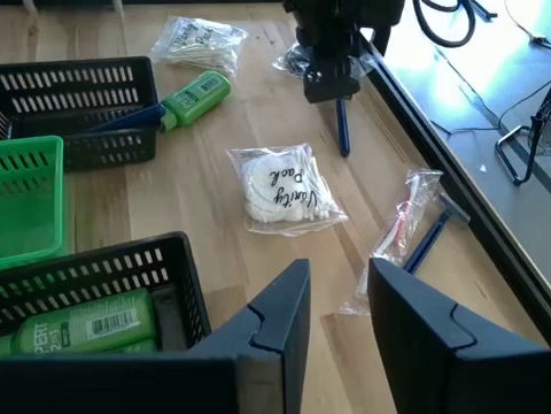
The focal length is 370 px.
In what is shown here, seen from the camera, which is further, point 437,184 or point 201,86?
point 201,86

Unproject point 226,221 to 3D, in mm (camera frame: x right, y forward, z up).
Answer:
(-44, 348, -13)

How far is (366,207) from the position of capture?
36.9 cm

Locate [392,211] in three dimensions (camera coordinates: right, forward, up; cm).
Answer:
(11.9, 37.0, -0.4)

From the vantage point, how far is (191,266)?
10.18 inches

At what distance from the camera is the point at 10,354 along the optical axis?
0.818 ft

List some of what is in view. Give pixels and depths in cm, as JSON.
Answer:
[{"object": "white wrapped pack", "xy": [278, 189], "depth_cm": 34.3}, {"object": "green tube", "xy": [198, 94], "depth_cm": 41.5}, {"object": "wrapped razor-like stick", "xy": [411, 230], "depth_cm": 35.4}]

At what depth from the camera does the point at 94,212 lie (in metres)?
0.343

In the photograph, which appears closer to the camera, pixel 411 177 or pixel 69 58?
pixel 411 177

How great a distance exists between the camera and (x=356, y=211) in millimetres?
366

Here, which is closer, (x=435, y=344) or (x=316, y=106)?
(x=435, y=344)

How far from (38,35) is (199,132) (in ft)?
0.873

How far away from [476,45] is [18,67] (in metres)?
2.680

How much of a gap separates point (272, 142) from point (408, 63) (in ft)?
6.670

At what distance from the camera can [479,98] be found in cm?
197.4

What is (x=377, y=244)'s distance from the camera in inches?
13.58

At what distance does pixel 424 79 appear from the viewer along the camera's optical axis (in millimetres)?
2027

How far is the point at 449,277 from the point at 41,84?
1.428 feet
